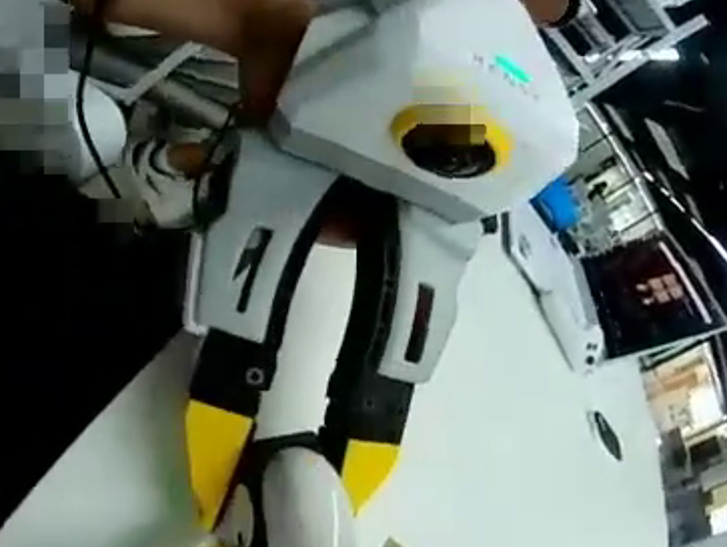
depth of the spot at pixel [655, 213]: 524.3 cm
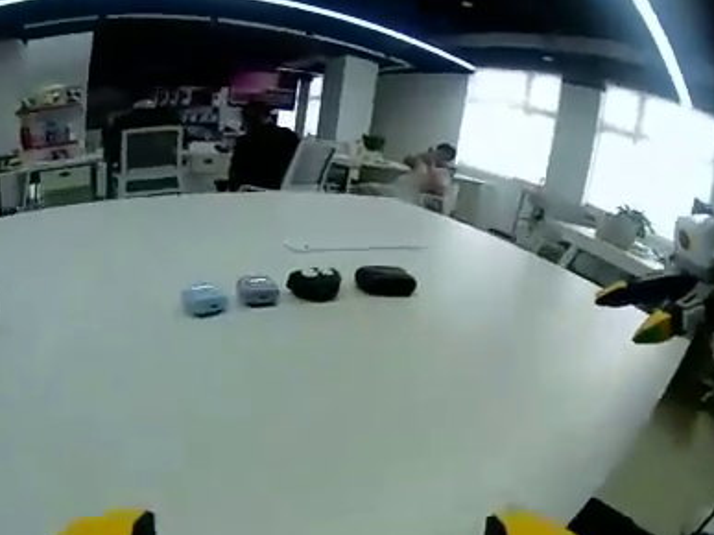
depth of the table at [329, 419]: 28.7 cm
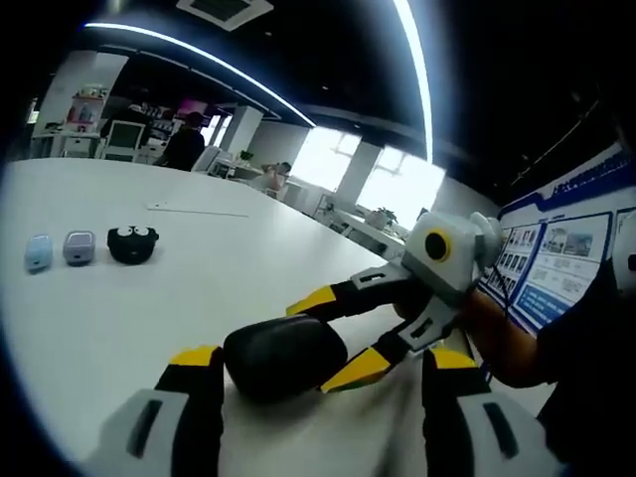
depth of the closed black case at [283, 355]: 11.4 cm
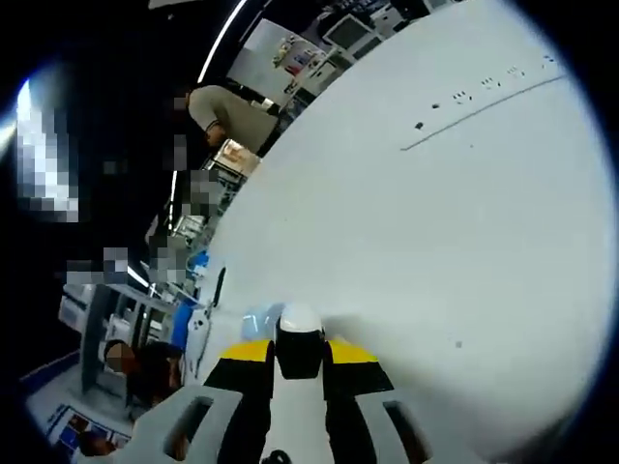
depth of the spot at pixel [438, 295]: 9.7 cm
